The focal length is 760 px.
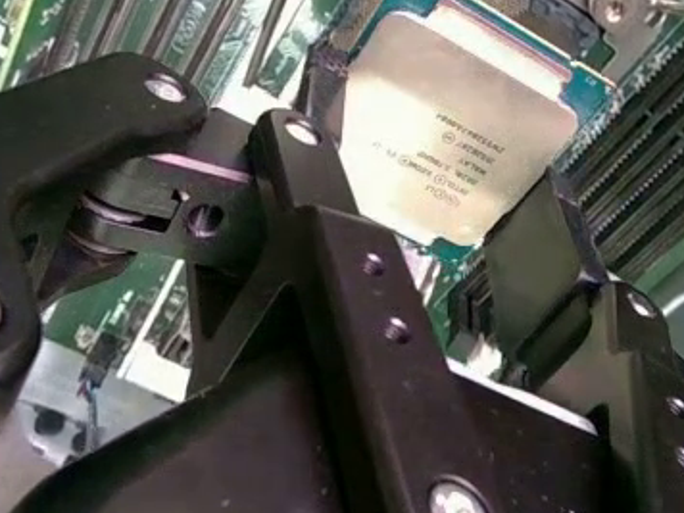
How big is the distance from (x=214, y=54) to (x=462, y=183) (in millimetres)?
66

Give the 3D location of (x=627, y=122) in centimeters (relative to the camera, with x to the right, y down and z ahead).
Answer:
(6.7, -3.1, 17.3)

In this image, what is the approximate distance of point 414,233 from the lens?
15.9 centimetres

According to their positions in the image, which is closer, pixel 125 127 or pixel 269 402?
pixel 269 402

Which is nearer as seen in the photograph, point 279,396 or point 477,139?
point 279,396

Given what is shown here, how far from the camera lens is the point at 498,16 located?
141 millimetres

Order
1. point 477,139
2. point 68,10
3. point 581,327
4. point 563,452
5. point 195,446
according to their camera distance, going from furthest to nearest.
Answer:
point 68,10 > point 477,139 > point 581,327 > point 563,452 > point 195,446

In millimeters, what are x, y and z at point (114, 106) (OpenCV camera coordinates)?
(-29, -19, 98)

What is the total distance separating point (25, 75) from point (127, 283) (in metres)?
0.08

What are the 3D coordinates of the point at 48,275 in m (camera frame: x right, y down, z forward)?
(-0.038, 0.002, 0.100)

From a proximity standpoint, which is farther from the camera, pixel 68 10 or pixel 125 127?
pixel 68 10

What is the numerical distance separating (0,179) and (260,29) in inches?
4.02

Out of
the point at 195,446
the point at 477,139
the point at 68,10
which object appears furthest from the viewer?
the point at 68,10

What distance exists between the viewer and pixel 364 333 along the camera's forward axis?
7.7 cm

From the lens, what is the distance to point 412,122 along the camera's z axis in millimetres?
143

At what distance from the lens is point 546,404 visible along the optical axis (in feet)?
0.32

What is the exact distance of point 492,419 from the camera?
8.6 cm

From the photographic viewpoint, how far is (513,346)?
0.452 ft

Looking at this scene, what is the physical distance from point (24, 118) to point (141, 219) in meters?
0.02

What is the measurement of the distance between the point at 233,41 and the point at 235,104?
0.02 meters

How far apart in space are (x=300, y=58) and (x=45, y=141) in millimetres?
96

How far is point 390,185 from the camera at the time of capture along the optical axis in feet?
0.49

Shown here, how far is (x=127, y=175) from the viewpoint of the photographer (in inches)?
3.98
